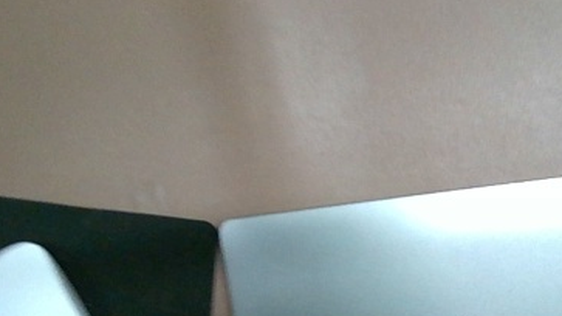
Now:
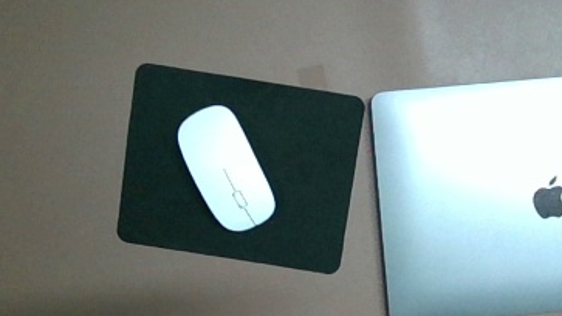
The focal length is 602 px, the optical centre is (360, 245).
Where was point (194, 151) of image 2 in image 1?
out of view
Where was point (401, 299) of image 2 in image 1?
out of view
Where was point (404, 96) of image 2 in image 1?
[263, 224]
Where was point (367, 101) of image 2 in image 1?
[218, 228]
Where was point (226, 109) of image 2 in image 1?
[38, 247]
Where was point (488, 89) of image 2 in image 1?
[375, 207]
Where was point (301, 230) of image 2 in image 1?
out of view
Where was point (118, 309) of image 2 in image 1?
out of view
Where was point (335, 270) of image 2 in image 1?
out of view
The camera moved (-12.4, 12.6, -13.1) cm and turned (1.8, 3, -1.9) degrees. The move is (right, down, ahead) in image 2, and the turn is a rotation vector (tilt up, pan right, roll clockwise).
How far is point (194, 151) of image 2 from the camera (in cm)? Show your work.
Same point in image 1: out of view, so can't triangulate
Estimated depth ≈ 51.6 cm
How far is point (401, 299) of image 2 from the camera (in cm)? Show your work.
Same point in image 1: out of view, so can't triangulate
Estimated depth ≈ 55.1 cm
